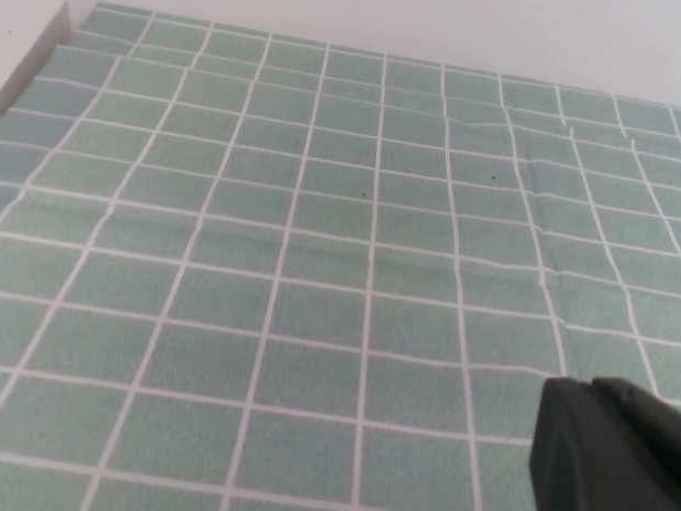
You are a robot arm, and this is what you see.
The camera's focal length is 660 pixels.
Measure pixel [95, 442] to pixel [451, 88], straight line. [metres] 0.447 m
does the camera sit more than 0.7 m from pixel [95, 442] no
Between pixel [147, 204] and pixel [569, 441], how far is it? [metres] 0.363 m
